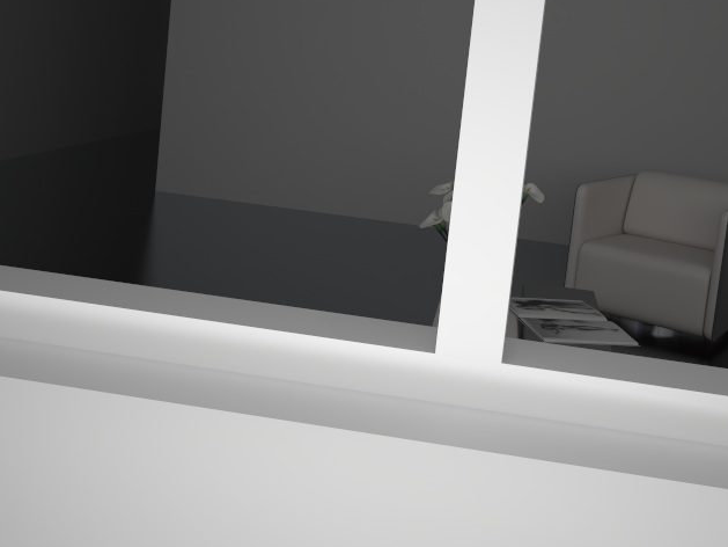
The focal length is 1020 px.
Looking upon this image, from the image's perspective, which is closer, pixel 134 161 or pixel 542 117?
pixel 542 117

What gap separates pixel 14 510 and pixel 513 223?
40.7 inches

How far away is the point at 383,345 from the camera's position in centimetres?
126

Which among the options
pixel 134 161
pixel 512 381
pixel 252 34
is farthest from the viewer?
pixel 134 161

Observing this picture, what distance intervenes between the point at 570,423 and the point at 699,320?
3.69 m

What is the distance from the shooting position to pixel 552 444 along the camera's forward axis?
1164 millimetres

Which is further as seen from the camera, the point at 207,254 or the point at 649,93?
the point at 649,93

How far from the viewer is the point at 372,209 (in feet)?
23.1

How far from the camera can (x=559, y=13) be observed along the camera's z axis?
6.54 meters

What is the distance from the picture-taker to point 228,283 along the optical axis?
507 centimetres

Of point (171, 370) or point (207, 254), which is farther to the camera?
point (207, 254)

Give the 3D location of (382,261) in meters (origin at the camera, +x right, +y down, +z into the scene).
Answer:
(0.11, -0.07, 5.85)

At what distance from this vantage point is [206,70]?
7.06 m

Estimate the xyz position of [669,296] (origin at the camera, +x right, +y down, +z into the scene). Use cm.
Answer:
(143, 11, 474)

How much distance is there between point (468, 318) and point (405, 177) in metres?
5.78

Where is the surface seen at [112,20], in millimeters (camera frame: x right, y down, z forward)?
(-2332, -2342, 9388)

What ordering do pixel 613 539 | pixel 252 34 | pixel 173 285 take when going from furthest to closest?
pixel 252 34, pixel 173 285, pixel 613 539

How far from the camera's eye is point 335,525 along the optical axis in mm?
1667

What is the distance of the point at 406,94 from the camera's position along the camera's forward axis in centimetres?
684

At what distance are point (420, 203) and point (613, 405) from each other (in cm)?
580

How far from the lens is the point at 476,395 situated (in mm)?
1247

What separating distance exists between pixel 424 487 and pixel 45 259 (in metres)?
3.96

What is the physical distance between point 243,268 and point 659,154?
295 cm
